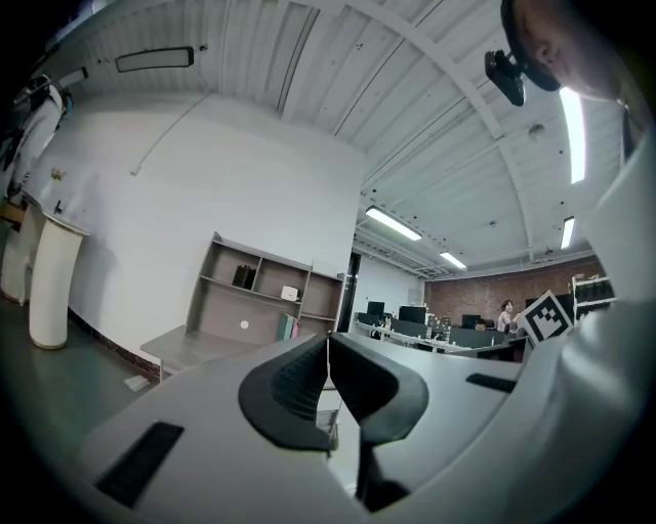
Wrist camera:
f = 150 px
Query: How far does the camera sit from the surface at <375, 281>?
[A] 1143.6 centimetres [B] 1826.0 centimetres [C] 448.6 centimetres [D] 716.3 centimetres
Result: C
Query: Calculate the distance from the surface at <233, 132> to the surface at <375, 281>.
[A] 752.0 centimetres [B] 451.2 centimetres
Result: B
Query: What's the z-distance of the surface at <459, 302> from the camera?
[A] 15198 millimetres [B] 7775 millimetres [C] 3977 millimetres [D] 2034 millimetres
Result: C
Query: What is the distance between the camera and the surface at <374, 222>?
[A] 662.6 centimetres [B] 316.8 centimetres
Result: B
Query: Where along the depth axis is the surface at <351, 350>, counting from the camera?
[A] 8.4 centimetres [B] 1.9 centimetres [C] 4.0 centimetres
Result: A
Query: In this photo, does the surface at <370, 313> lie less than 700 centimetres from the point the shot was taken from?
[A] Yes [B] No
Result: A
